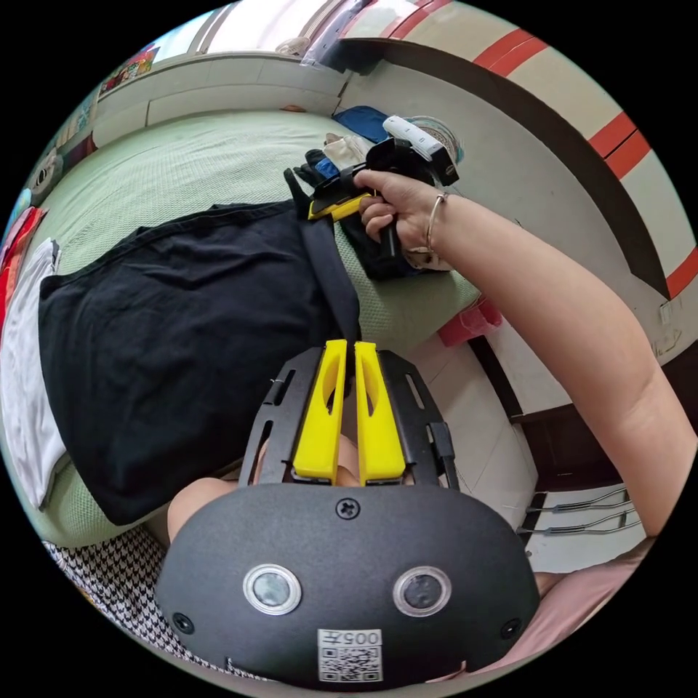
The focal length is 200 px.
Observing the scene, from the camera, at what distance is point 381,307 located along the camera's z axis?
0.311 metres

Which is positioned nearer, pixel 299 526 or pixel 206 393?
pixel 299 526

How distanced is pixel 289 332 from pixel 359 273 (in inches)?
6.05

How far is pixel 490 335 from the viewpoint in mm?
1023

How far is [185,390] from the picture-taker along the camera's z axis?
173 millimetres

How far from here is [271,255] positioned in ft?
0.845

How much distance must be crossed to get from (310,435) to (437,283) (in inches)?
16.56

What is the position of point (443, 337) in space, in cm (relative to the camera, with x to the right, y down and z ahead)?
(48.0, -8.3, 101.5)

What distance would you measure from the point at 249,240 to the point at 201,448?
0.284 m

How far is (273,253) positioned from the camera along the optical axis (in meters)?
0.260

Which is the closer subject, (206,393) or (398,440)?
(398,440)

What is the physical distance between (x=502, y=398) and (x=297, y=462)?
1.483 metres

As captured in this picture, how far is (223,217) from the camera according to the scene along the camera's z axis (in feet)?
0.781

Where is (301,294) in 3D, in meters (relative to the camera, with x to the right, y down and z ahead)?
(-0.066, -0.076, 0.255)

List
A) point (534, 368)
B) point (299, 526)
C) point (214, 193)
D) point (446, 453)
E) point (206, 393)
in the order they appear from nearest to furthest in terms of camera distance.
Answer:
point (299, 526) → point (446, 453) → point (206, 393) → point (214, 193) → point (534, 368)

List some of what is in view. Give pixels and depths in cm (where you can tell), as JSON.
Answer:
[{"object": "black t-shirt", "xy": [174, 327], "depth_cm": 18.2}, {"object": "houndstooth bag", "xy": [109, 582]}, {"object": "red bin", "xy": [469, 323], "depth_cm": 84.1}, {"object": "white garment", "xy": [22, 392]}, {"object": "green bed", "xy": [189, 167]}]

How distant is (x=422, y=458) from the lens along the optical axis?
0.065m

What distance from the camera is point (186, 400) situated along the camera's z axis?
0.171 metres
